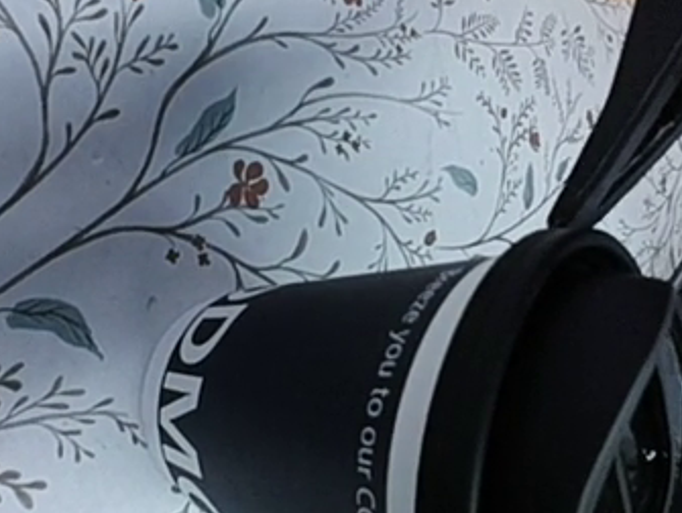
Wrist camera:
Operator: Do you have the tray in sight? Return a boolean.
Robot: False
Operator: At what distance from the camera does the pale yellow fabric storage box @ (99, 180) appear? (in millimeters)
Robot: I can't answer that: there isn't a pale yellow fabric storage box in the photo.
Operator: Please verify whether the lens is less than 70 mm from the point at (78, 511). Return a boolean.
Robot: False
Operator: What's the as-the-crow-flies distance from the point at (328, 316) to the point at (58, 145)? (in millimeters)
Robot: Approximately 81 mm.
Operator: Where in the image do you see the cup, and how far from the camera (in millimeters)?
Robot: (330, 422), 116 mm
